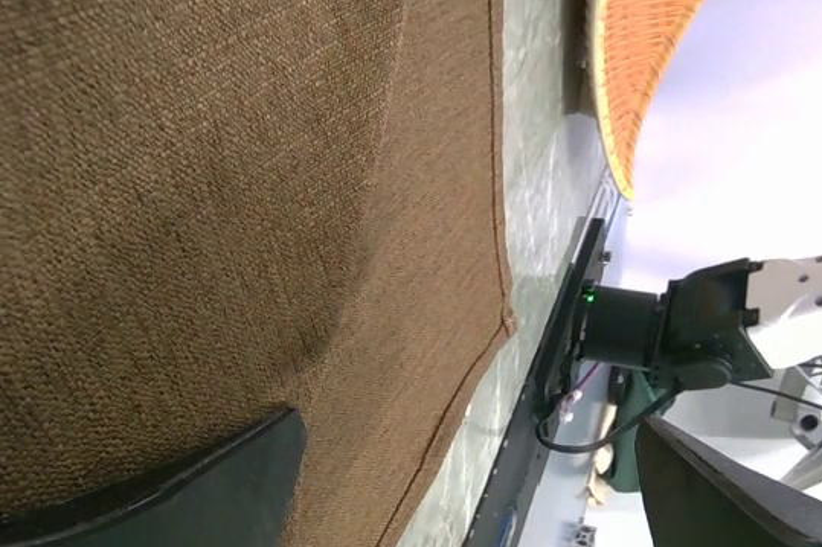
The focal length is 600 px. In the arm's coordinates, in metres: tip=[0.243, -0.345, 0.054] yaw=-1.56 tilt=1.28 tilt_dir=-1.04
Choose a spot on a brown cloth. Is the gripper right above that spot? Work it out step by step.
Brown cloth: pixel (252, 172)
Spot straight below the gripper: (316, 399)
Error right in the picture ≈ -0.013 m
Error up in the picture ≈ 0.060 m
Picture right, in the arm's axes = (cos(yaw), sin(yaw)) = (cos(-1.56), sin(-1.56)) = (0.011, -1.000)
Picture up, in the arm's axes = (-sin(yaw), cos(yaw)) = (1.000, 0.011)
Move = error right · picture right + error up · picture up = -0.013 · (0.011, -1.000) + 0.060 · (1.000, 0.011) = (0.060, 0.014) m
New position = tip + move = (0.243, -0.345) + (0.060, 0.014) = (0.303, -0.331) m
Length of the move = √(0.060² + 0.014²) = 0.062 m
Lined up (within 0.02 m)? 0.062 ≥ 0.02, so no
